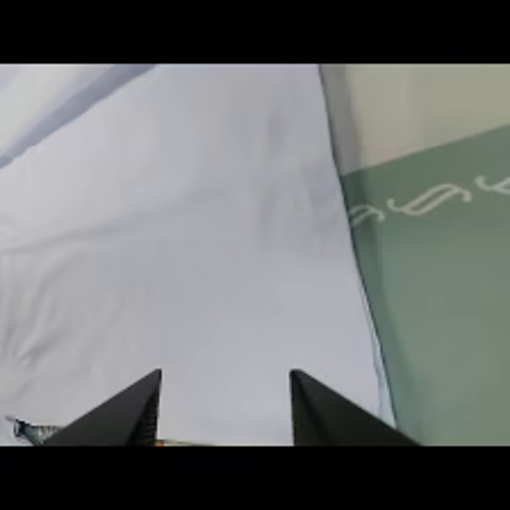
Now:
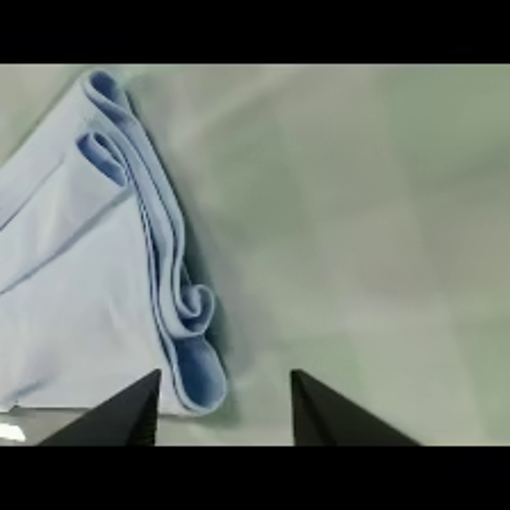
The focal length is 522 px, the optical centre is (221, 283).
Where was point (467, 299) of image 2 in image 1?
out of view
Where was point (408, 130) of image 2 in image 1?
out of view
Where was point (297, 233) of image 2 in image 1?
out of view
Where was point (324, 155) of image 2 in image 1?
out of view
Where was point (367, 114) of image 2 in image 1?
out of view
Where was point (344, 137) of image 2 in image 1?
out of view
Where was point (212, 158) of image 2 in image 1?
out of view
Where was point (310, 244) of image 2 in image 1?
out of view
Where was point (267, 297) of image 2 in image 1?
out of view
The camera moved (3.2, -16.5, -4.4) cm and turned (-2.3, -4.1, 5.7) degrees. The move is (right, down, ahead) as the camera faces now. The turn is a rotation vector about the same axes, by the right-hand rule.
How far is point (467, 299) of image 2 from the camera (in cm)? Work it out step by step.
In image 1: out of view, so can't triangulate
Depth: about 17.8 cm
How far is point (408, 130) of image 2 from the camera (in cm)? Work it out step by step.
In image 1: out of view, so can't triangulate
Depth: about 17.3 cm
